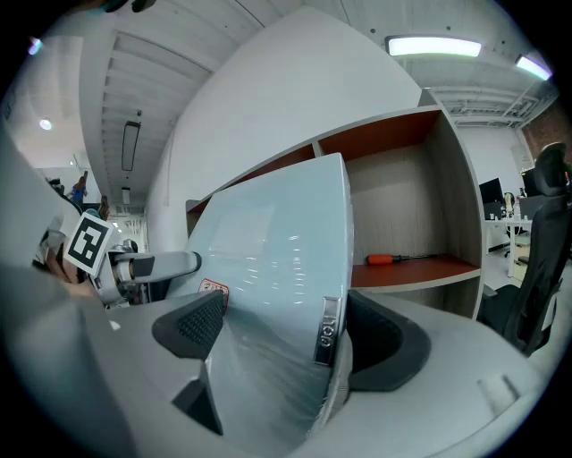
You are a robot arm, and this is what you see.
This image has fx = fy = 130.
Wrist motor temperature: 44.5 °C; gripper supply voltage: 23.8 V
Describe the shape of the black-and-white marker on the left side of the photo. The marker is square.
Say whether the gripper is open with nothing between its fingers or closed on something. The gripper is closed on something.
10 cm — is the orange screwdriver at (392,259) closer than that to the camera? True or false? False
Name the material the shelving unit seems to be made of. Wood or wood-effect board
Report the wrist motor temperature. The wrist motor temperature is 44.5 °C.
